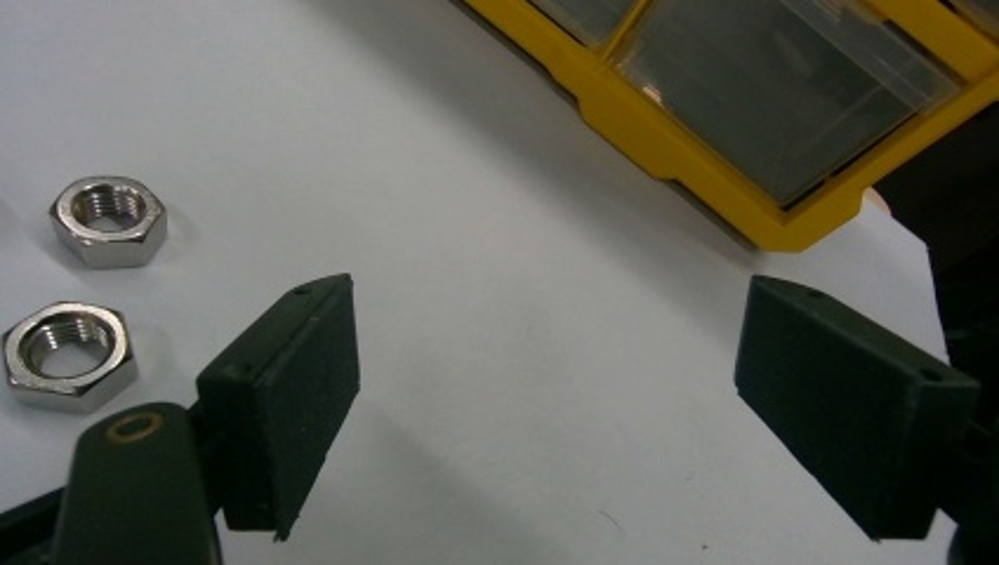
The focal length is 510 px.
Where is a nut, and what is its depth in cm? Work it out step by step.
Location: (71, 323)
Edge pixels: (69, 302), (69, 410)
Size in the image = 410 - 302 = 108 px
Physical size ≈ 2.3 cm
Distance from the camera = focal length × physical size / size in the image = 510 × 2.3 / 108 = 10.9 cm
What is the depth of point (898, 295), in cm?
32.5
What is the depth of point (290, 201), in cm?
16.3
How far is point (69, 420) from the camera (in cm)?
10.9
